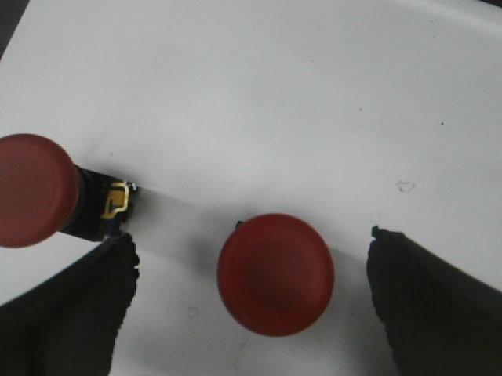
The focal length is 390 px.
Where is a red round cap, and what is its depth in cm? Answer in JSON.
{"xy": [276, 273], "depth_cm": 12.7}
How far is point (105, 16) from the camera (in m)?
0.223
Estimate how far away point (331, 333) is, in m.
0.194
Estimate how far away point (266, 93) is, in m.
0.215
